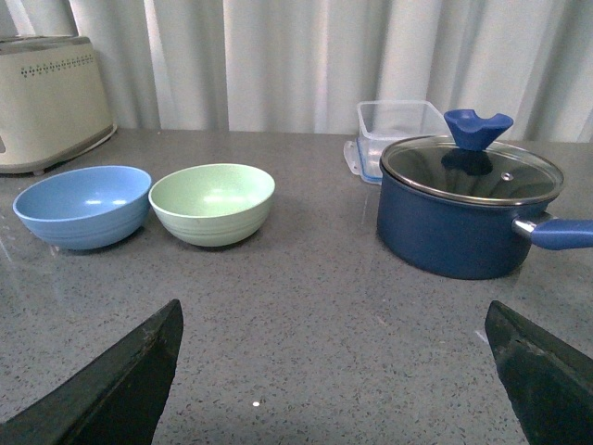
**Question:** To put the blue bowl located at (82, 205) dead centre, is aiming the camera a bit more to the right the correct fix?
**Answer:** no

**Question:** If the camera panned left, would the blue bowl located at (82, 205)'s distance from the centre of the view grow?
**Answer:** no

